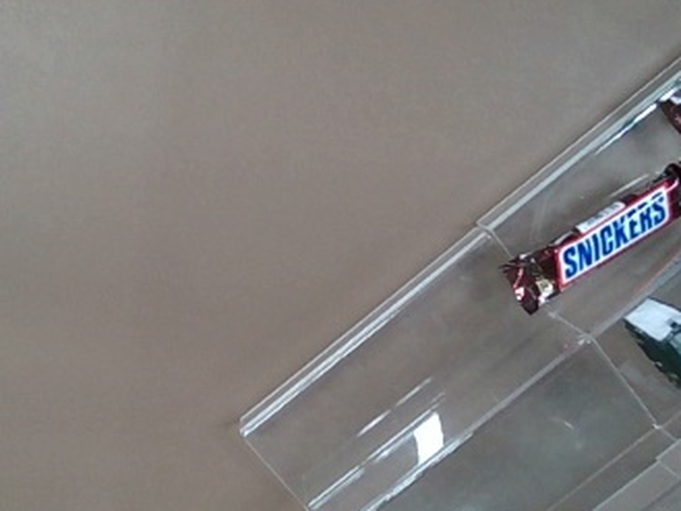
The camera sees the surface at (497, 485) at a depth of 25 inches.
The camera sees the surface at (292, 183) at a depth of 23 inches.
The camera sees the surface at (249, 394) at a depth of 24 inches.
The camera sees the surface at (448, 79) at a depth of 23 inches.
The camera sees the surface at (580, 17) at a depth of 24 inches.
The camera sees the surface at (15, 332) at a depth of 23 inches.
